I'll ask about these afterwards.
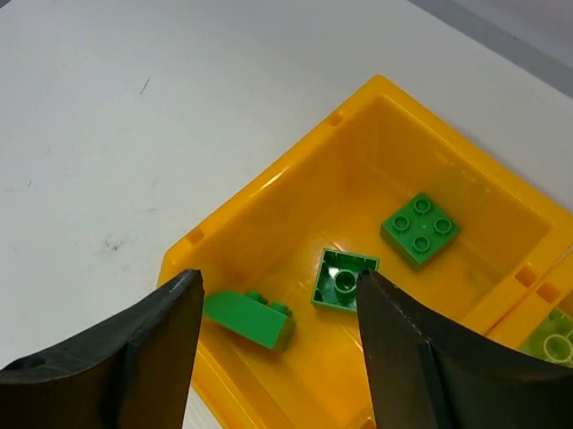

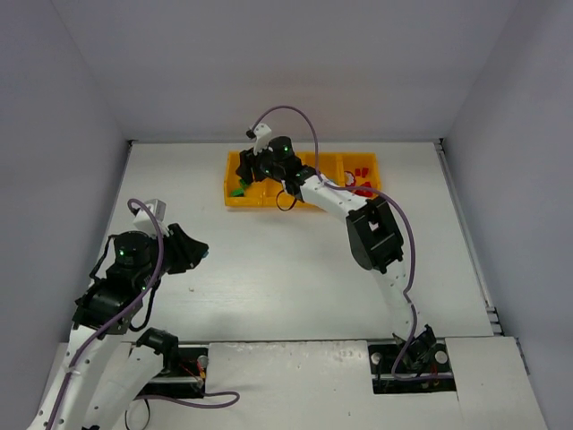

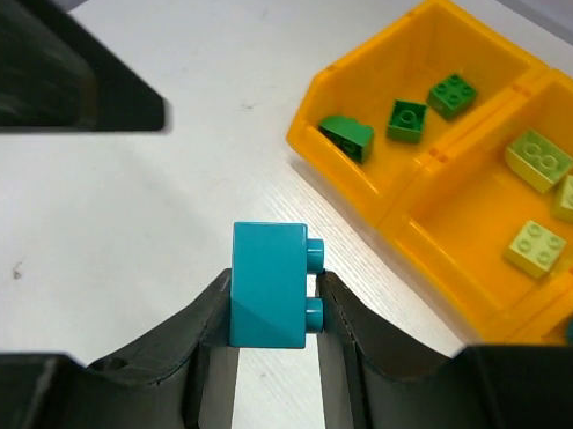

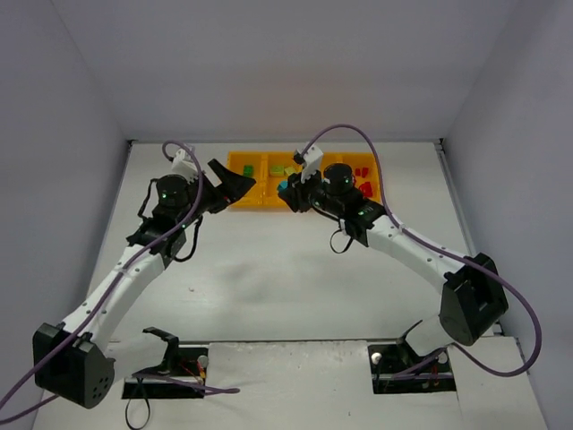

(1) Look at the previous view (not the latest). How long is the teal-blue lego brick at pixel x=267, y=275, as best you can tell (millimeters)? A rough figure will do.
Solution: Estimated 31 mm.
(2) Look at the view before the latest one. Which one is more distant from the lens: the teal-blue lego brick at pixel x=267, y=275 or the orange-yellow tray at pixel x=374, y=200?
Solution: It would be the orange-yellow tray.
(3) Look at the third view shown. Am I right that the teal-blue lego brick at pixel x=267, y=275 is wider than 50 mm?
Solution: nope
